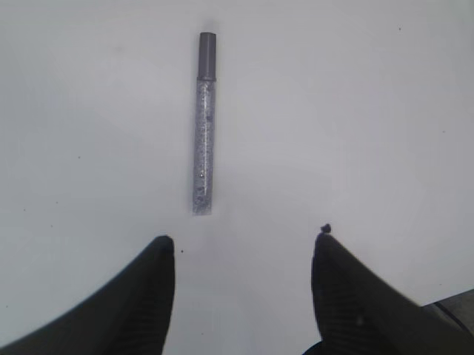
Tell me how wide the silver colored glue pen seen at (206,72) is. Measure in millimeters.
13 mm
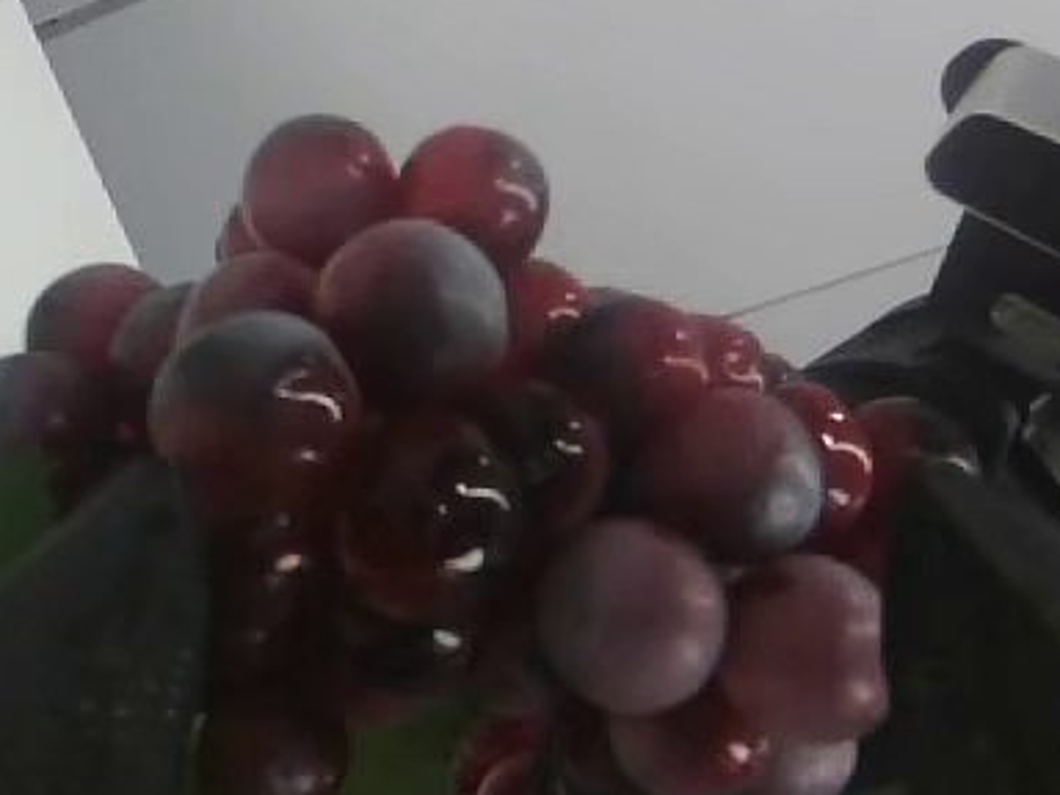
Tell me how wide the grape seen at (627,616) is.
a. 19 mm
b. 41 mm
a
